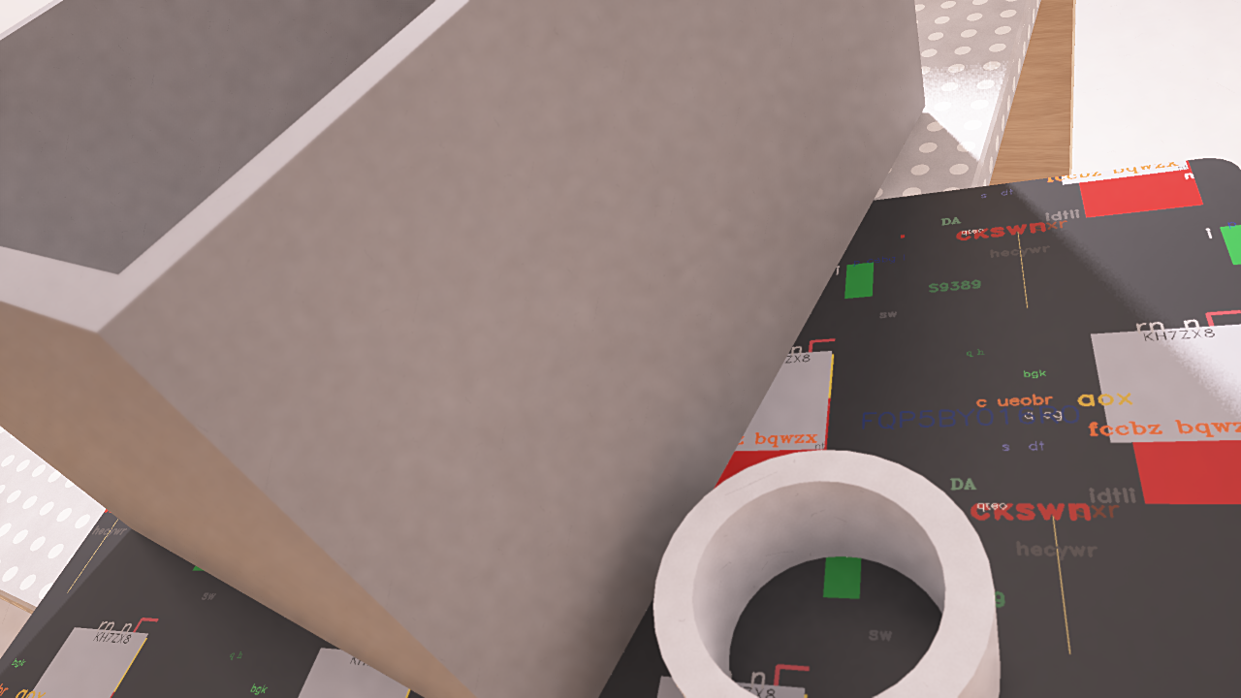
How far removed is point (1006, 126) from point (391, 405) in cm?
71.3

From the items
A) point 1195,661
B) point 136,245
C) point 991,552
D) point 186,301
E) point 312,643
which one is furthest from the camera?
point 136,245

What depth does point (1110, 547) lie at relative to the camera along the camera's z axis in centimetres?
29.1

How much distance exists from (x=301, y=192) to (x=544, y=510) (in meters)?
0.13

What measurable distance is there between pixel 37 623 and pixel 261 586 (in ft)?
0.63

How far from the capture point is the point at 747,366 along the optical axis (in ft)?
1.21

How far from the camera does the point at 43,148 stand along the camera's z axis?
0.40m

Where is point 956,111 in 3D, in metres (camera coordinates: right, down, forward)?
(0.189, -0.134, 0.490)

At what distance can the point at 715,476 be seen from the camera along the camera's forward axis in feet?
1.18

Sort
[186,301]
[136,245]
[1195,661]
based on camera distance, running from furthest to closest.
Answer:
[136,245] > [1195,661] > [186,301]

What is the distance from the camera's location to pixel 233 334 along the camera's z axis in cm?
17.6

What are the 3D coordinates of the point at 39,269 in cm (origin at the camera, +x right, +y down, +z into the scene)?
(-12.3, -1.7, 18.3)

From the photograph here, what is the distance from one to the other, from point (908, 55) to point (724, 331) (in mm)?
220

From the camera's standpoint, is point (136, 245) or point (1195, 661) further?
point (136, 245)

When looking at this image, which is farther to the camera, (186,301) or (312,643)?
(312,643)

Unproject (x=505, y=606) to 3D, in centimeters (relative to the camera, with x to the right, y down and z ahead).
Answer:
(-3.5, 7.8, 26.2)

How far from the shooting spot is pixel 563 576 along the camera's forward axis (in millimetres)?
284

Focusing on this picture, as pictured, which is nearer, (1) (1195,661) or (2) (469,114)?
(2) (469,114)

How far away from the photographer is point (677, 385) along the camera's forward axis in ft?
1.06

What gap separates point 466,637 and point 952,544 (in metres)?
0.14

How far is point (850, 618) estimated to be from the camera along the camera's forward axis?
0.995ft

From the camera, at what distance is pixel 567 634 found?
0.955 ft

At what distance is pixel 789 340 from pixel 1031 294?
10.5 centimetres
